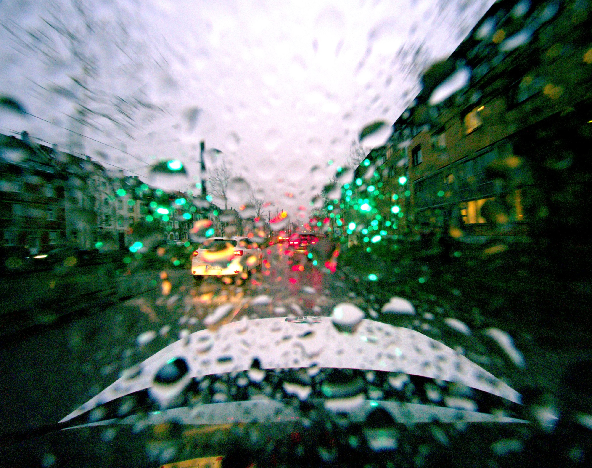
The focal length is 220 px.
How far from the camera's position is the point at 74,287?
212 inches

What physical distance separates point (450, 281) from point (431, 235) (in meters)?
4.78

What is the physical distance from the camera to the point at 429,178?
852 inches

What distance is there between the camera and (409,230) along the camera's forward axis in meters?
25.4

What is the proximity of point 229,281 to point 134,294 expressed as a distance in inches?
92.8

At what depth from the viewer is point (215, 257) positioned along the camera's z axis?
21.5 feet

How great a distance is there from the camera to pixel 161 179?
8.67m

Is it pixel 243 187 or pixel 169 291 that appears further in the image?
pixel 243 187

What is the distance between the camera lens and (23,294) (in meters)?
4.02

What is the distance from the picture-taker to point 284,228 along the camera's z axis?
11685mm

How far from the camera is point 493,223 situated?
1455 cm

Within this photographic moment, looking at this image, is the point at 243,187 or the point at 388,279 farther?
the point at 243,187

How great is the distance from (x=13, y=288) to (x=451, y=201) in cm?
2330

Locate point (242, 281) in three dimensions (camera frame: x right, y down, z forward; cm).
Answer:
(-173, 146, 670)

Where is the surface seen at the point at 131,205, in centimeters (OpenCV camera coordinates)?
(-3749, -600, 4914)

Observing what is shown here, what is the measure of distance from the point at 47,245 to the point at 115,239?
1147 centimetres

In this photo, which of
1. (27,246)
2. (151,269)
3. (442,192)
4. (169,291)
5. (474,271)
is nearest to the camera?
(169,291)

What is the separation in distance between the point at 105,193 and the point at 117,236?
8.54 m

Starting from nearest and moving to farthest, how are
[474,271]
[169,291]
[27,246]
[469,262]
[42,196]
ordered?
1. [169,291]
2. [474,271]
3. [469,262]
4. [27,246]
5. [42,196]

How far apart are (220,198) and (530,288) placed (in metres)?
17.2

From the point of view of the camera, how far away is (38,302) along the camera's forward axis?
4.27 metres

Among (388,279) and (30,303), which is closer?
(30,303)

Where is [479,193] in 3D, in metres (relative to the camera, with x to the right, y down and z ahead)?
(12.72, -2.73, 15.67)
